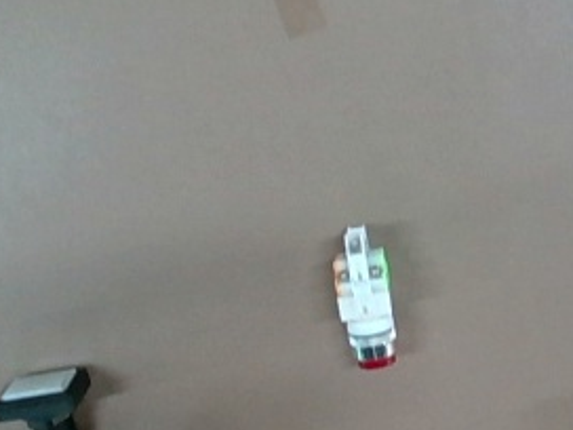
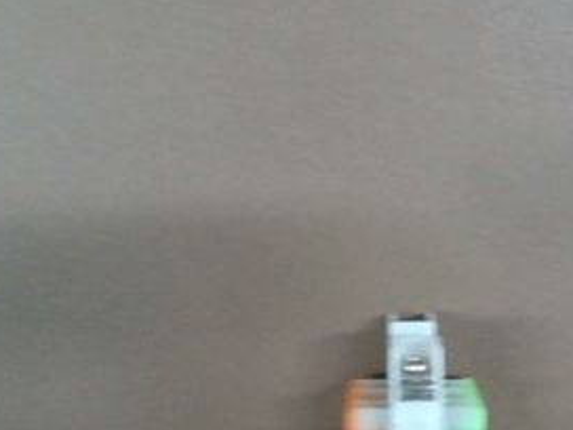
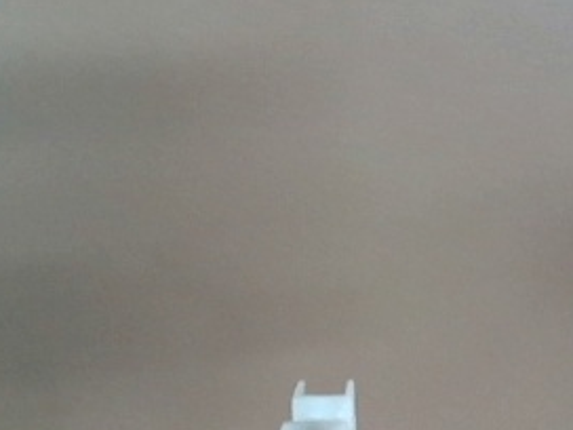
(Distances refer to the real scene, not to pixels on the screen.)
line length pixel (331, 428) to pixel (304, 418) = 7 mm
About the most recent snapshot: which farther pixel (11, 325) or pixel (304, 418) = pixel (11, 325)
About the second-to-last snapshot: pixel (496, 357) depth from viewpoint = 196 mm
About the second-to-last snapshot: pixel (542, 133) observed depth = 188 mm
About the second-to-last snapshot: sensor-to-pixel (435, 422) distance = 167 mm
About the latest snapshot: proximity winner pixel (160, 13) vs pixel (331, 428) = pixel (331, 428)
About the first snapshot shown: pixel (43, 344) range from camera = 534 mm
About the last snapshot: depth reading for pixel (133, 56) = 328 mm
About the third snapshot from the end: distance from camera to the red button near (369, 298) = 465 mm
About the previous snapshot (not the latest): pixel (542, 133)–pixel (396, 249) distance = 44 mm
